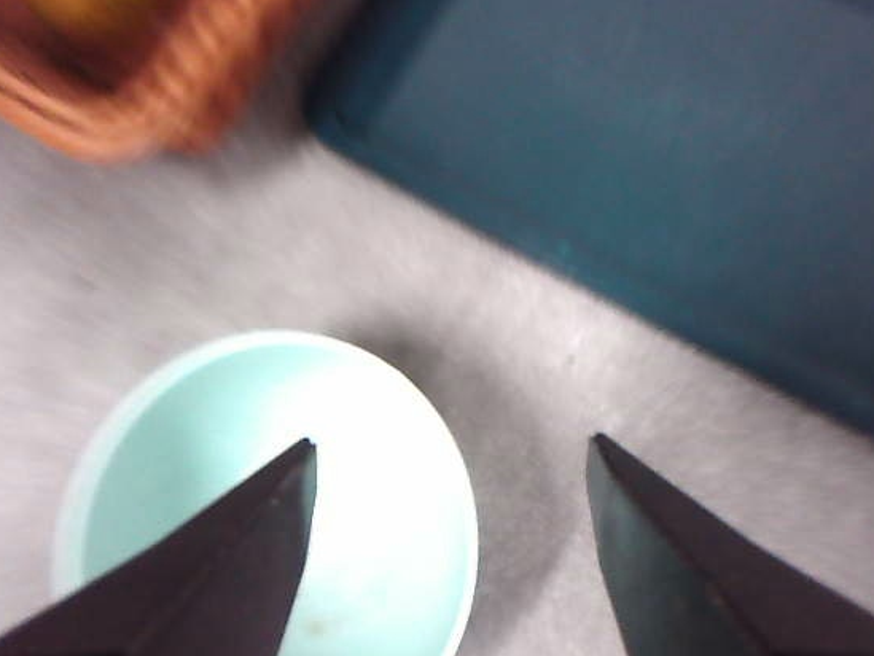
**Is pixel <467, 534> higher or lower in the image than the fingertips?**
lower

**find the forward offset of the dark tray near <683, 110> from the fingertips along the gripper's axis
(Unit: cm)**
~17.5 cm

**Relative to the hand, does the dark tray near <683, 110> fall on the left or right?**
right

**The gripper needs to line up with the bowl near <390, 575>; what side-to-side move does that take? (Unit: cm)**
2.1 cm left

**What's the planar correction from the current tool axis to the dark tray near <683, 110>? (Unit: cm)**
8.8 cm right, then 3.6 cm up

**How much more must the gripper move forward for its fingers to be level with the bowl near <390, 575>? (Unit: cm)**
~9.0 cm

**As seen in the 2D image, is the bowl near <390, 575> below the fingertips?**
yes

